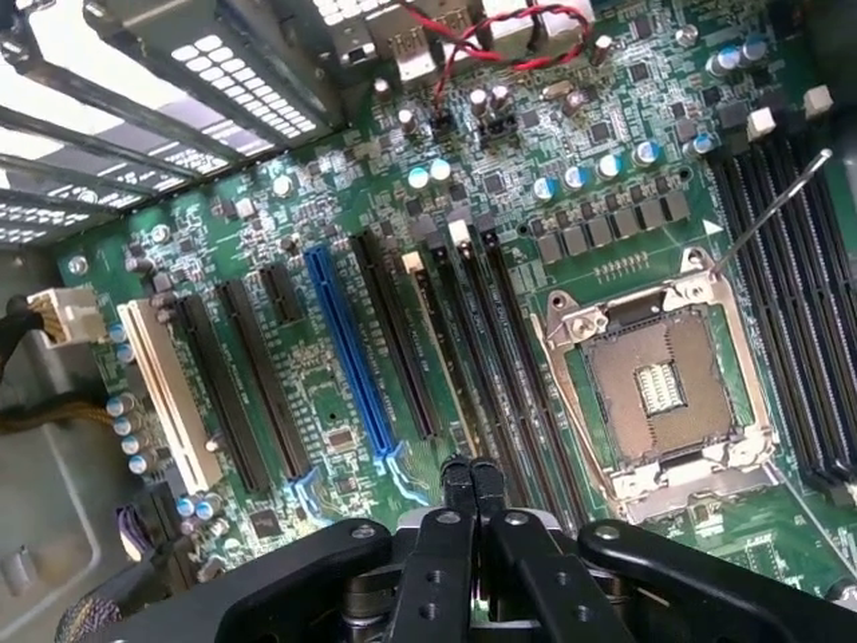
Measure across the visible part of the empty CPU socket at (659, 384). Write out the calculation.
Real size ≈ 8.2 cm
Opposite edges: (630, 292), (690, 480)
Apparent size = √((690 - 630)² + (480 - 292)²) = 197 px
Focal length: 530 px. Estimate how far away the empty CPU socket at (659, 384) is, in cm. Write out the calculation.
Depth = focal length × real size / apparent size = 530 × 8.2 / 197 = 22.1 cm
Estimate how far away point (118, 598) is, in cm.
17.3
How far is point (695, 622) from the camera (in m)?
0.087
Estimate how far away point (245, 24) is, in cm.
12.6
